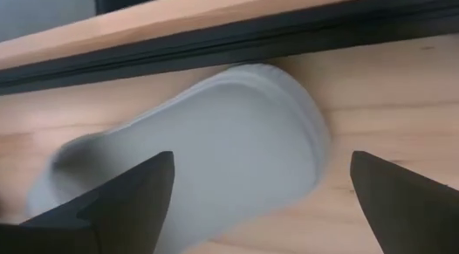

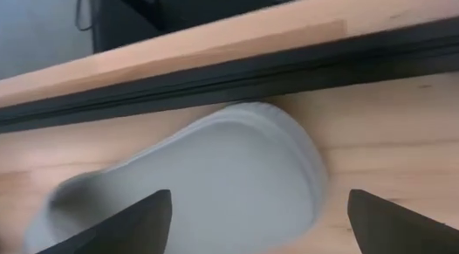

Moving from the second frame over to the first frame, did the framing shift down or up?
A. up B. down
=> B.
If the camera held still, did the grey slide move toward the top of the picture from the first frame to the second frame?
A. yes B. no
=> B.
